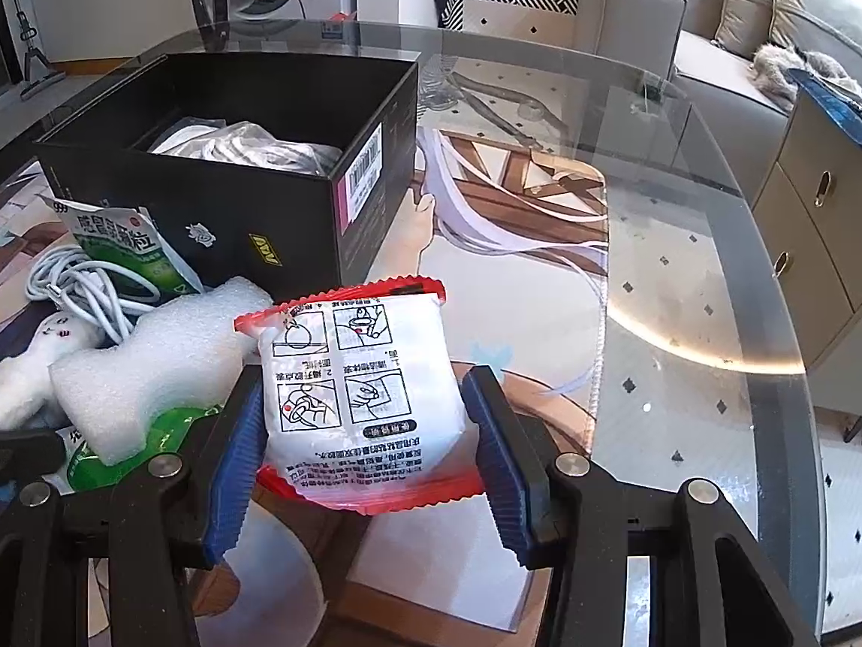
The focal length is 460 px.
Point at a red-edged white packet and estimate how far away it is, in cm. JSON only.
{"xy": [368, 427], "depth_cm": 10.1}
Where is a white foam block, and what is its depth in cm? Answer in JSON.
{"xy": [185, 352], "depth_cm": 15.0}
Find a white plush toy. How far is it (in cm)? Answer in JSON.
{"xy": [17, 386], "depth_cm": 12.3}
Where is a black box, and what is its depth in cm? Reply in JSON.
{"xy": [293, 234], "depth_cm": 16.9}
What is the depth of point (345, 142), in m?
0.263
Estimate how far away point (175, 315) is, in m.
0.158
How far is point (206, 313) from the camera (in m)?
0.163
